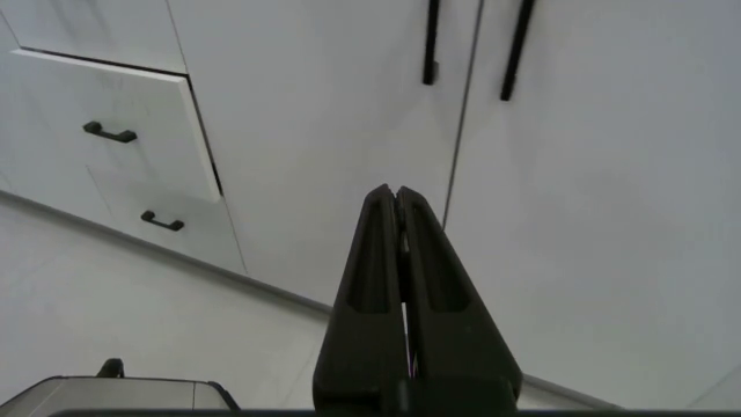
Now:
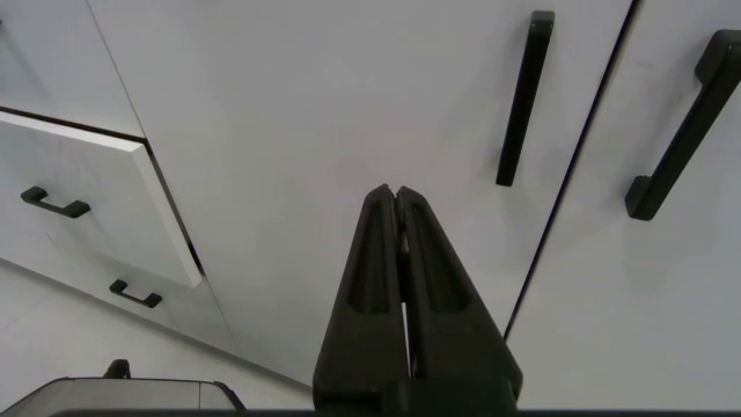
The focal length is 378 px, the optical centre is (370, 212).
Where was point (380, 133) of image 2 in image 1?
[354, 57]
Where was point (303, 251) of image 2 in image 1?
[302, 158]
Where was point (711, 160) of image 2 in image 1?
[539, 61]
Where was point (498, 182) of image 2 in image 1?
[424, 82]
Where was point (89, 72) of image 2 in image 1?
[152, 23]
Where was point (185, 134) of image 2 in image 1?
[220, 68]
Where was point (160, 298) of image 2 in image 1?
[183, 224]
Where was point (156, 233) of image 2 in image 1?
[190, 152]
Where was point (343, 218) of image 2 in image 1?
[330, 126]
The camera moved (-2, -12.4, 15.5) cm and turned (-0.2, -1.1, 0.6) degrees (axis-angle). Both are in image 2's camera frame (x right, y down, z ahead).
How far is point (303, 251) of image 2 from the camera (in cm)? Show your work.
Same point in image 1: (302, 158)
Lens distortion: small
Corrected for the turn = (302, 158) rotated by (0.2, 1.1, -0.6) degrees = (309, 158)
Parallax in y = 158 − 251 = -93 px
Pixels from centre = 158 − 212 = -54 px
Depth = (focal length × move down − pixels from centre × move ahead) ÷ parallax = (378 × (-12.4) − (-54) × 15.5) ÷ (-93) = (-4687.2 − (-837)) ÷ (-93) = -3850.2 ÷ (-93) = 41.4 cm
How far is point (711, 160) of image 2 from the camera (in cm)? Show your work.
Same point in image 1: (539, 61)
Lens distortion: small
Corrected for the turn = (539, 61) rotated by (0.2, 1.1, -0.6) degrees = (546, 56)
Parallax in x = 546 − 711 = -165 px
Pixels from centre = 546 − 370 = 176 px
Depth = (focal length × move right − pixels from centre × move ahead) ÷ parallax = (378 × (-2) − 176 × 15.5) ÷ (-165) = (-756 − 2728) ÷ (-165) = -3484 ÷ (-165) = 21.1 cm
